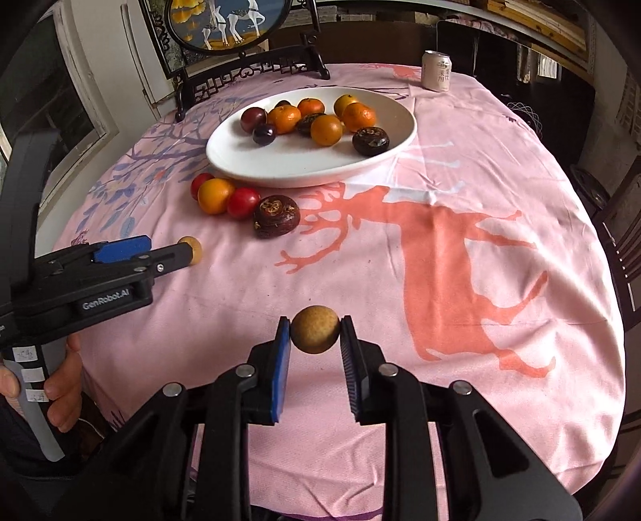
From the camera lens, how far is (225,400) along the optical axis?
0.059m

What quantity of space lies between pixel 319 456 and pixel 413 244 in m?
0.160

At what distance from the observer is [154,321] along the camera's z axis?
169mm

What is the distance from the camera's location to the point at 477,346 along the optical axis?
0.130 meters

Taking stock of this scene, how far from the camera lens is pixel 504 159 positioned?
0.228 meters

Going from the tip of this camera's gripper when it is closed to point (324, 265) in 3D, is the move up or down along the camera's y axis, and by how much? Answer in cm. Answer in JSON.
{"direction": "up", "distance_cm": 3.4}

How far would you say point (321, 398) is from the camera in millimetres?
126

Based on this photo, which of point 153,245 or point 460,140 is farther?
point 460,140

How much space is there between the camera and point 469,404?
53 mm

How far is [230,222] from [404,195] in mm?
165

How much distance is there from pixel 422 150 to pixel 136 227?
0.361 metres

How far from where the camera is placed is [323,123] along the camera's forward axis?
24.0cm

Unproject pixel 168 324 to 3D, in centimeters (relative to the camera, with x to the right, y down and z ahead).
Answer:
(-11.9, 5.0, 16.7)

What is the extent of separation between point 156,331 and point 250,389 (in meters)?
0.145

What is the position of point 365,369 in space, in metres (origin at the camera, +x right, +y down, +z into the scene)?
(0.016, 0.036, 0.076)

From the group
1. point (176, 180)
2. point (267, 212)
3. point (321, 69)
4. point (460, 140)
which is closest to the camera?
point (267, 212)

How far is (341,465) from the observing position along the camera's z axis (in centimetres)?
9.9

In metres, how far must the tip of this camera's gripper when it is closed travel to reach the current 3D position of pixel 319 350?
0.019

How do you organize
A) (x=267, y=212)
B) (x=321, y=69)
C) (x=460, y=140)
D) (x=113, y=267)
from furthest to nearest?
(x=321, y=69)
(x=460, y=140)
(x=267, y=212)
(x=113, y=267)

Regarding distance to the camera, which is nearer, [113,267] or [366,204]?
[113,267]

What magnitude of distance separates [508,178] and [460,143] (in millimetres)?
81

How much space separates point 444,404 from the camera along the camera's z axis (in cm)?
6.1

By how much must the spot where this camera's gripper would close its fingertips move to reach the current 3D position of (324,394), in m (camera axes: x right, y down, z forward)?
(0.003, 0.040, -0.001)

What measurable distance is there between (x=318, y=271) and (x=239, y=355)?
0.082m

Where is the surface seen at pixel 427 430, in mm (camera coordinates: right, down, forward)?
(28, 42, 47)

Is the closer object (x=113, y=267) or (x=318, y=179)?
(x=113, y=267)

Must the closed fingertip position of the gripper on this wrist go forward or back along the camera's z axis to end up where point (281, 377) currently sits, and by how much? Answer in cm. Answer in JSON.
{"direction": "back", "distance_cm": 5.1}
